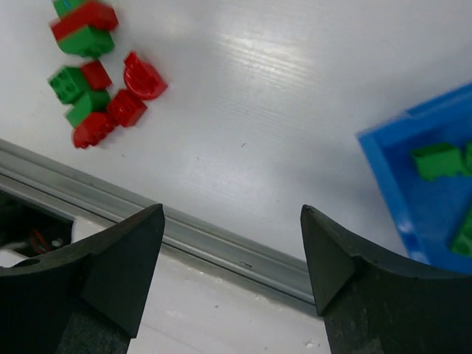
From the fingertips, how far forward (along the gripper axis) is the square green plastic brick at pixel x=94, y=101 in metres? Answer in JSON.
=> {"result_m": 0.191}
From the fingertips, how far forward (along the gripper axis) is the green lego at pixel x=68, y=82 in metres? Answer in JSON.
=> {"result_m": 0.198}
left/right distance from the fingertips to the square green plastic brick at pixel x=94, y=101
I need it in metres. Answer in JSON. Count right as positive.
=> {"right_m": -0.164}
